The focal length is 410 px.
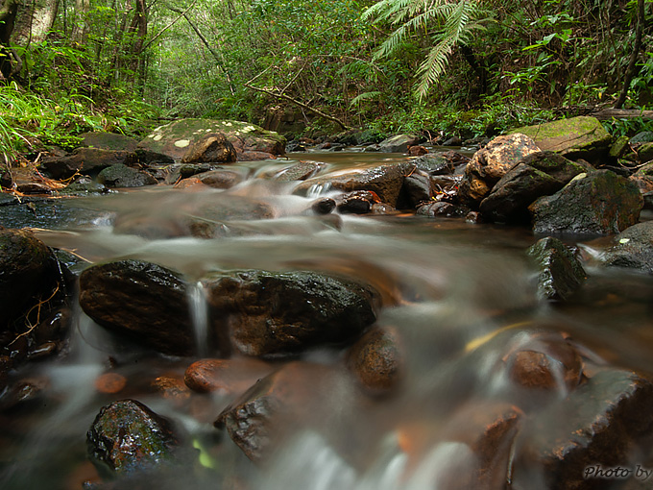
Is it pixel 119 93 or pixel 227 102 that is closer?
pixel 119 93

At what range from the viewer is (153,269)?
2.33 m

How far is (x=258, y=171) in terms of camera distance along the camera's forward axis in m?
6.17

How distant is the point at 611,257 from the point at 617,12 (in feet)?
21.2

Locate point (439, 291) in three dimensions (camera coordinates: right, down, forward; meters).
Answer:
(0.73, 0.30, 2.66)

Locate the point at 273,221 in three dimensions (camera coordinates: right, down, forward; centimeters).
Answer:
(-55, -24, 430)

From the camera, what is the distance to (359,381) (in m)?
2.01

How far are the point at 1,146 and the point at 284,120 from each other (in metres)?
11.3

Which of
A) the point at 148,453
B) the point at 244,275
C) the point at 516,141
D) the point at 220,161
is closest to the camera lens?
the point at 148,453

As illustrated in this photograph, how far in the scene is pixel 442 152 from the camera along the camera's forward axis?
712 cm

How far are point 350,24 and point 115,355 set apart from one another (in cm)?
1118

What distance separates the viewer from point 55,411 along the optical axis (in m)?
2.07

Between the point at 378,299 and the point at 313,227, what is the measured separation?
185 centimetres

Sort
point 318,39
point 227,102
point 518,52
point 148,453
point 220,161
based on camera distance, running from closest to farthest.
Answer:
point 148,453 → point 220,161 → point 518,52 → point 318,39 → point 227,102

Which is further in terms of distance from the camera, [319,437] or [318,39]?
[318,39]

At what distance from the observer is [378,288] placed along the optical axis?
8.26ft

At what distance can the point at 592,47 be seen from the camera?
7.05m

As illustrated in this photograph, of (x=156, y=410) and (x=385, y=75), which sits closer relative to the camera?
(x=156, y=410)

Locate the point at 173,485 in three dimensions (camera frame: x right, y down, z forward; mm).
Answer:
(-606, 952, 1655)

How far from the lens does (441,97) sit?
11.1 meters

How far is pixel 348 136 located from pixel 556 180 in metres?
7.75

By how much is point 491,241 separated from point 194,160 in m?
5.18

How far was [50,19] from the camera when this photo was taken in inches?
317
